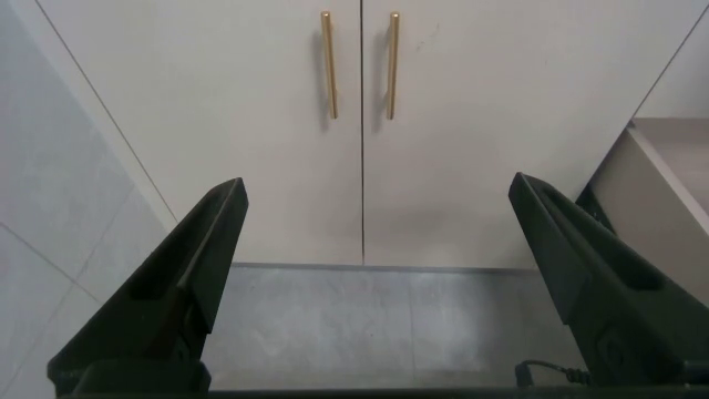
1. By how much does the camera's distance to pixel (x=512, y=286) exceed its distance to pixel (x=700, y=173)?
30.1 cm.
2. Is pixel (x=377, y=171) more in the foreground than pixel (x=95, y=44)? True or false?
False.
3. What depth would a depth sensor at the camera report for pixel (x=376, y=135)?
57.4 cm.
